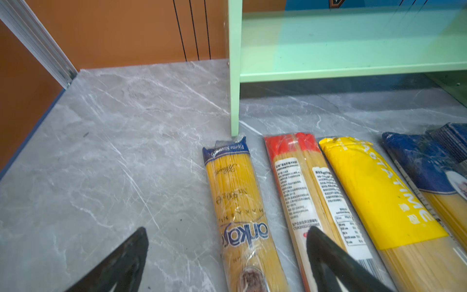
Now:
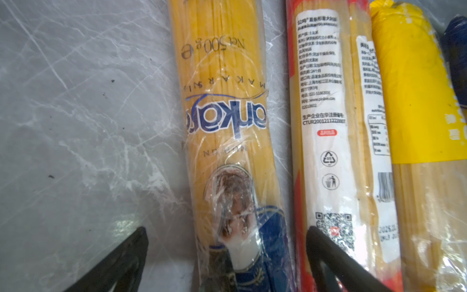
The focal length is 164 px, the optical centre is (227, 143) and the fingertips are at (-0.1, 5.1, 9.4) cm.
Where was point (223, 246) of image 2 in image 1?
out of view
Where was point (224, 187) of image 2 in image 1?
[247, 283]
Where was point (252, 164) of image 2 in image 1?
[262, 264]
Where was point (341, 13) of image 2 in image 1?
[299, 158]
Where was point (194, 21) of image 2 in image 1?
[221, 184]
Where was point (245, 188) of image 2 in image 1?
[260, 282]
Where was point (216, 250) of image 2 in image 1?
out of view
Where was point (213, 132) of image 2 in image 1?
[237, 246]
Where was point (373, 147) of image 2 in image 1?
[345, 240]
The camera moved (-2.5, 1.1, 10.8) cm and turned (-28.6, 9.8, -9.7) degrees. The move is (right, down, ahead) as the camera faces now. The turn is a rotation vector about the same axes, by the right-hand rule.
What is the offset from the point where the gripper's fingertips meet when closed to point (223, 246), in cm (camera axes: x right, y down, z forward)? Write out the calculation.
Same point in image 1: out of view, so can't triangulate
Depth by eye ≈ 9.4 cm
Right of the camera ≈ -0.2 cm
Down from the camera ≈ 5.6 cm
From the fingertips = (right, down, depth) − fingertips = (-0.2, 5.6, 9.4) − (-0.1, 5.1, 9.4) = (-0.1, 0.5, 0.0) cm
Between the fingers? yes
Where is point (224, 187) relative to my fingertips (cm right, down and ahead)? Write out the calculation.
Same point in image 1: (247, 283)
Lens distortion: small
Without the rotation = (247, 283) rotated by (28.6, -9.8, 9.7) degrees = (205, 177)
Disparity in x = 205 − 224 = -19 px
Pixels from centre = 205 − 227 = -22 px
Depth = (focal length × move right − pixels from centre × move ahead) ÷ disparity = (164 × (-2.5) − (-22) × 10.8) ÷ (-19) = (-410 − (-237.6)) ÷ (-19) = -172.4 ÷ (-19) = 9.1 cm
Right of the camera = (x − centre x) × depth ÷ focal length = (224 − 227) × 9.1 ÷ 164 = -0.2 cm
Down from the camera = (y − centre y) × depth ÷ focal length = (187 − 143) × 9.1 ÷ 164 = 2.4 cm
From the fingertips = (right, down, depth) − fingertips = (-0.2, 2.4, 9.1) − (-0.1, 5.1, 9.4) = (-0.1, -2.7, -0.3) cm
Between the fingers? no
